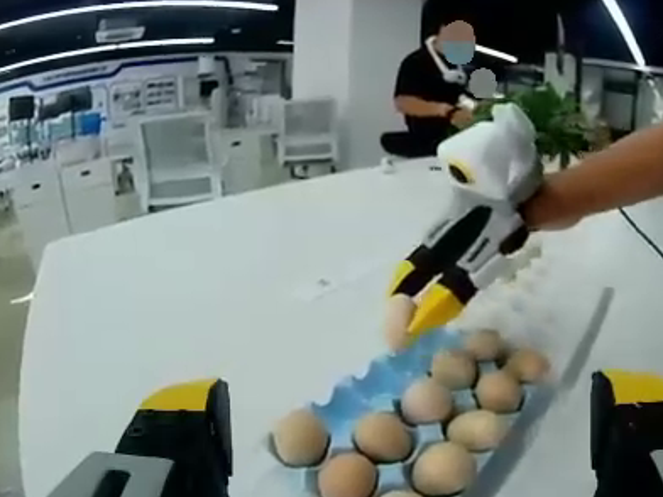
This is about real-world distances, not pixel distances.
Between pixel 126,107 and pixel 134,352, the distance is 801 centimetres.
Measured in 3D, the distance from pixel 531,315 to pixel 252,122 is 343 centimetres.
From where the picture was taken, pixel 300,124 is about 280 centimetres away.
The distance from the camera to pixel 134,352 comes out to 39 centimetres.
